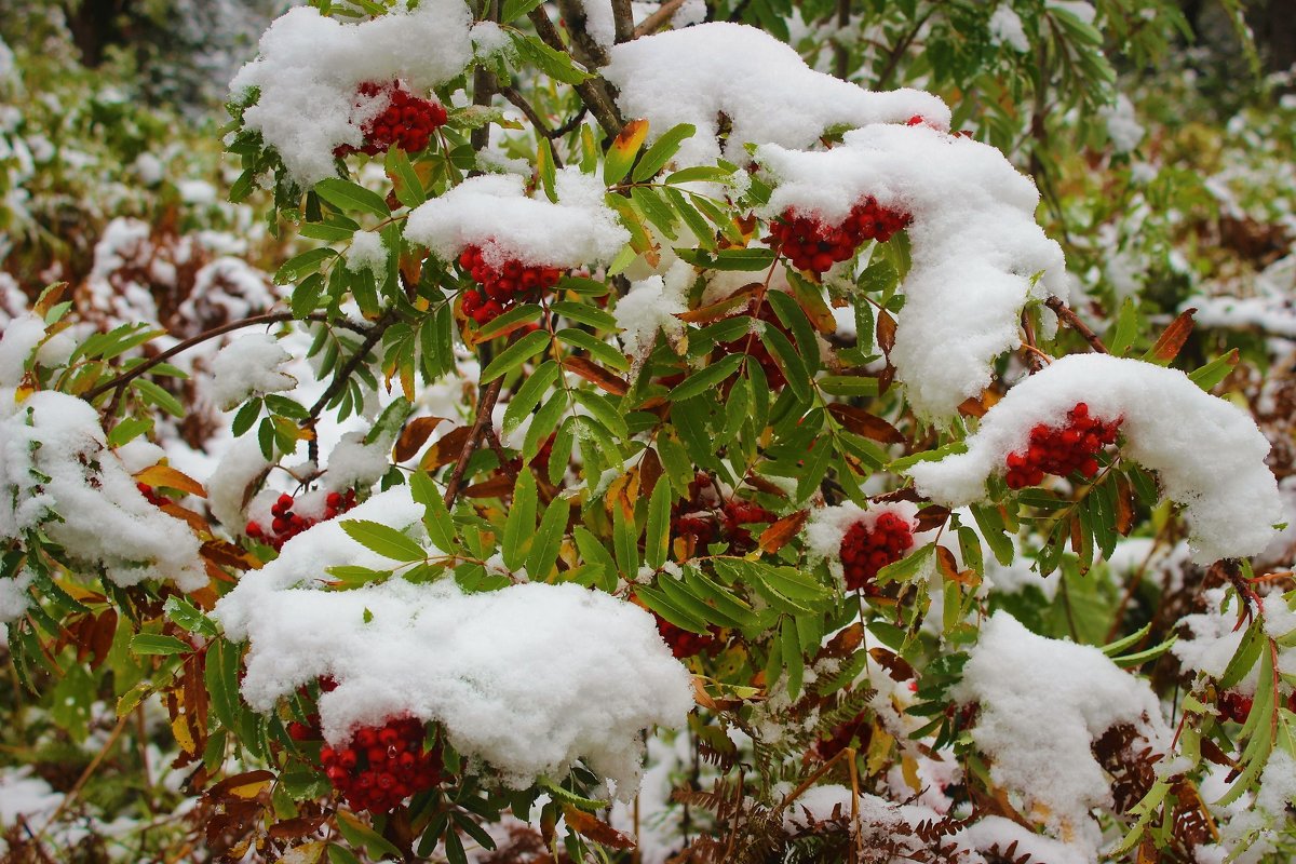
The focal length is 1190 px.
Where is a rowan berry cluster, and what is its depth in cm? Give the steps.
Position in the image: (835, 239)
Edge pixels: (777, 246), (912, 216)
Size in pixels = √((912 - 777)² + (246 - 216)²) = 138 px
Real size ≈ 7.5 cm
Depth = focal length × real size / size in pixels = 1190 × 7.5 / 138 = 64.7 cm
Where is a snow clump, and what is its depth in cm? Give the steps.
Position in the image: (459, 658)
Edge pixels: (221, 599), (685, 716)
Size in pixels = √((685 - 221)² + (716 - 599)²) = 479 px
Real size ≈ 24.1 cm
Depth = focal length × real size / size in pixels = 1190 × 24.1 / 479 = 59.9 cm
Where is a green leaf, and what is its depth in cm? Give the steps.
Position in the image: (520, 522)
Edge pixels: (511, 569), (527, 472)
Size in pixels = √((527 - 511)² + (569 - 472)²) = 98 px
Real size ≈ 5.3 cm
Depth = focal length × real size / size in pixels = 1190 × 5.3 / 98 = 64.4 cm
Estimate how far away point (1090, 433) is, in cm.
58.2
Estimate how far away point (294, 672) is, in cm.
59.4
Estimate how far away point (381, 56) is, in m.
0.70
